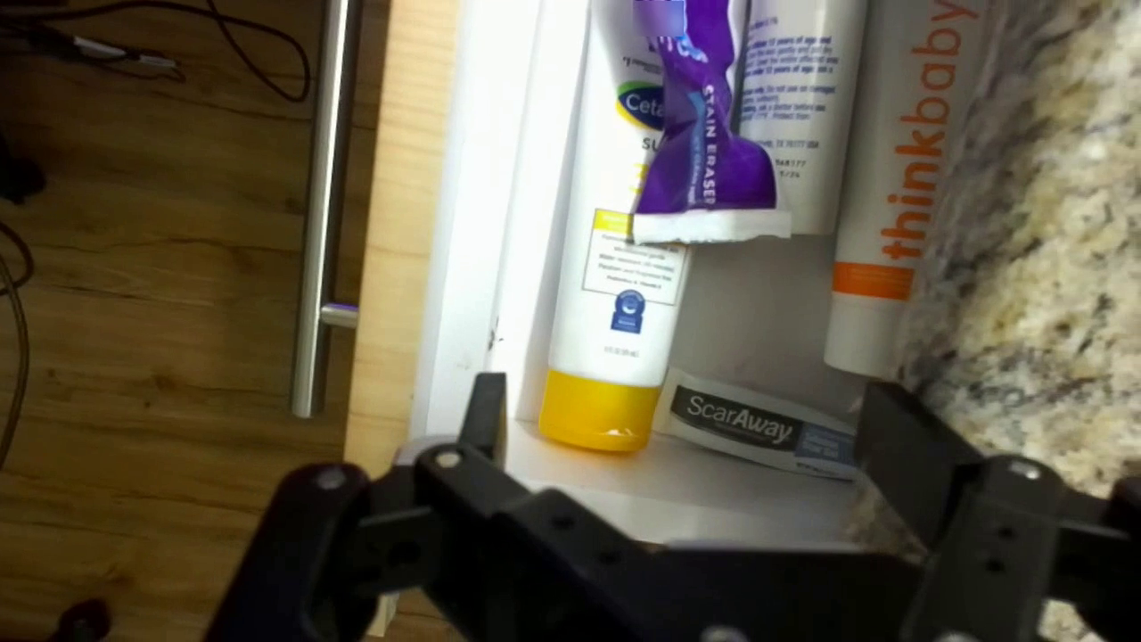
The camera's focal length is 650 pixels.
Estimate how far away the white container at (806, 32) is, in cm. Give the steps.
Actual size ≈ 3.5 cm
Edges: (740, 105), (850, 119)
Size in the image = √((850 - 740)² + (119 - 105)²) = 111 px
Distance = focal length · actual size / size in the image = 650 · 3.5 / 111 = 20.5 cm
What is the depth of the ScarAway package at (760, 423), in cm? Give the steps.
Actual size ≈ 2.6 cm
Edges: (750, 460), (769, 396)
Size in the image = √((769 - 750)² + (460 - 396)²) = 67 px
Distance = focal length · actual size / size in the image = 650 · 2.6 / 67 = 25.2 cm
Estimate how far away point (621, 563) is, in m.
0.084
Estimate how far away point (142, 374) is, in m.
1.027
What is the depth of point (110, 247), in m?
0.979
